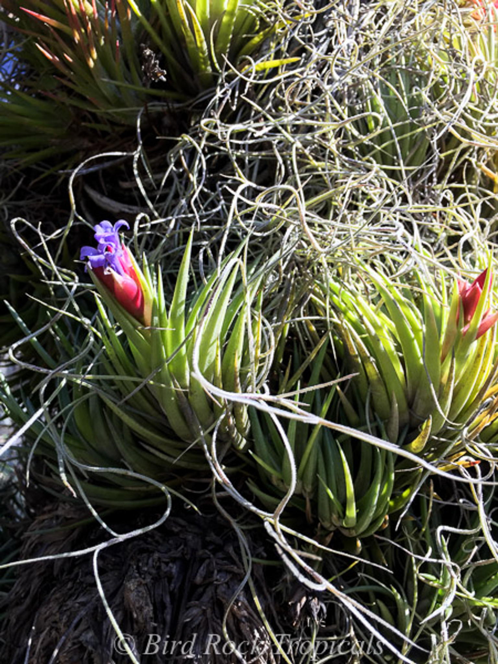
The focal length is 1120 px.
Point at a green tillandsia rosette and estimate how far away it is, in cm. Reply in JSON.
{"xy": [181, 337], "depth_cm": 50.9}
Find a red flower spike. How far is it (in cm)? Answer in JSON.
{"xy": [124, 285], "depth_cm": 49.8}
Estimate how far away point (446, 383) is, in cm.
50.7
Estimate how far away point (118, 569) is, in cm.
52.2
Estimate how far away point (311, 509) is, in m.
0.52
